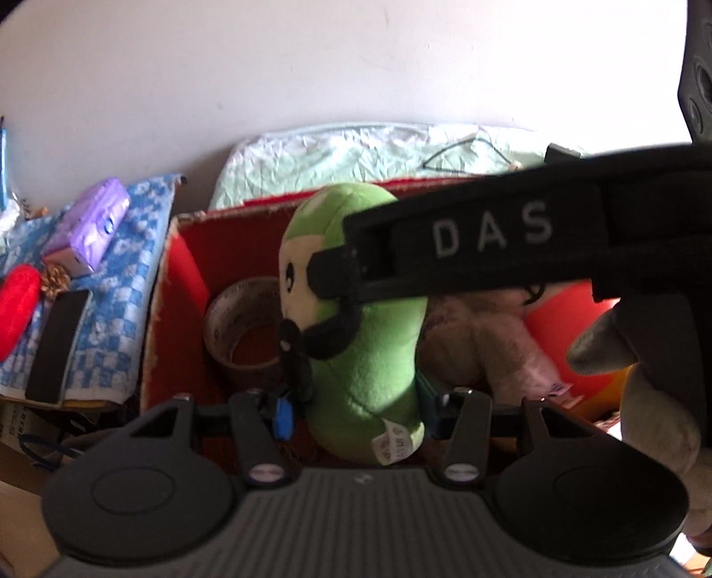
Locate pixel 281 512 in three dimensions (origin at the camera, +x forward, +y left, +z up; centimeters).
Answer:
(4.8, 1.5, -3.9)

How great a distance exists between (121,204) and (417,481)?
552mm

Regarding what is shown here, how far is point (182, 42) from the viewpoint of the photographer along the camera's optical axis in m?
0.363

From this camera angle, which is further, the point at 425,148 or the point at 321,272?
the point at 425,148

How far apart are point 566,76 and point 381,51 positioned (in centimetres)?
40.7

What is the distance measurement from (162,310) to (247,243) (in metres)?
0.085

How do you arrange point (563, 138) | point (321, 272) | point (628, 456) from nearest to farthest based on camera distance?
1. point (628, 456)
2. point (321, 272)
3. point (563, 138)

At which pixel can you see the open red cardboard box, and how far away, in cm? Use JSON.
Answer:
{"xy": [187, 267], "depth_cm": 20.1}

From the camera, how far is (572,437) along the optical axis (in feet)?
0.232

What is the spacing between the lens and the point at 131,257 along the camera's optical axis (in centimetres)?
36.4

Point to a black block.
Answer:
(56, 347)

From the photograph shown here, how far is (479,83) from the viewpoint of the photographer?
0.516 meters

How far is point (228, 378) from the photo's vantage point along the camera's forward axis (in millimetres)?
221

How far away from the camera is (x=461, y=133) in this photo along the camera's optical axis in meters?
0.543

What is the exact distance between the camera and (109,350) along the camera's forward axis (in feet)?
0.918

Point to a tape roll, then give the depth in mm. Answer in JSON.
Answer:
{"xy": [245, 325], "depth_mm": 273}

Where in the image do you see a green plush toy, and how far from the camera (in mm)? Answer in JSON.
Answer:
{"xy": [365, 347], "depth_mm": 110}

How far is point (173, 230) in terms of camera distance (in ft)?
0.599

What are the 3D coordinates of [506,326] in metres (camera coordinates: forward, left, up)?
(0.173, -0.078, -0.017)

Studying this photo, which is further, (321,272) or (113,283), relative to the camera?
(113,283)

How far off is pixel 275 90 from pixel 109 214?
34.2 cm
